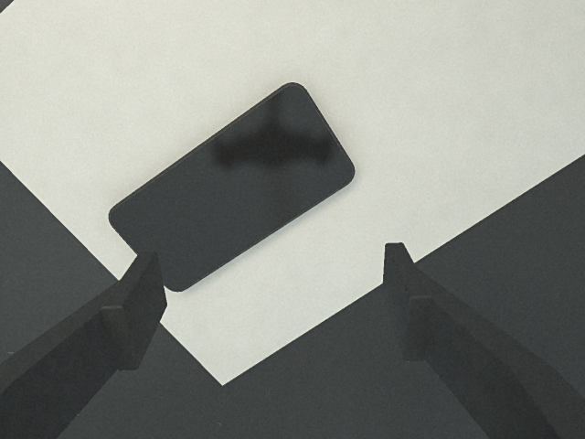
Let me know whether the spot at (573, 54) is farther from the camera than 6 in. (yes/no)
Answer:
yes
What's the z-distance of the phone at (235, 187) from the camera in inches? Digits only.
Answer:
10.8
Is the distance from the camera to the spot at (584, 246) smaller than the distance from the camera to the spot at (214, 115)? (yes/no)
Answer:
no
